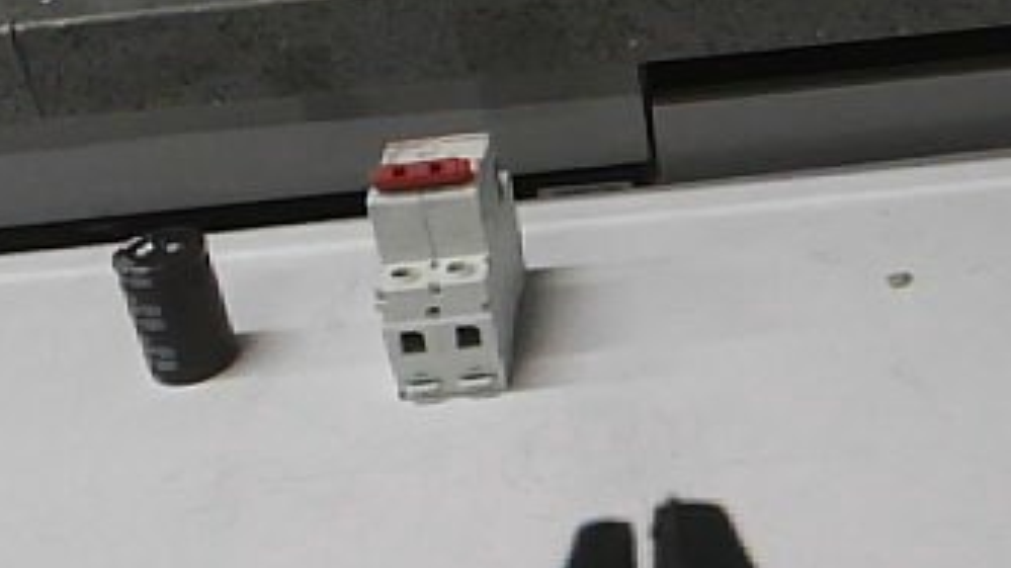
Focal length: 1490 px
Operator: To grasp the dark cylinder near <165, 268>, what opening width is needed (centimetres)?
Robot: The dark cylinder near <165, 268>: about 2.8 centimetres.
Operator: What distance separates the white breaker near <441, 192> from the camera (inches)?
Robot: Somewhere near 18.2 inches.
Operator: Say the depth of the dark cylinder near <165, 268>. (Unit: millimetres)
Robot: About 486 millimetres from the camera.
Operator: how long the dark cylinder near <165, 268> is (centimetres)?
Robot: About 5.1 centimetres.
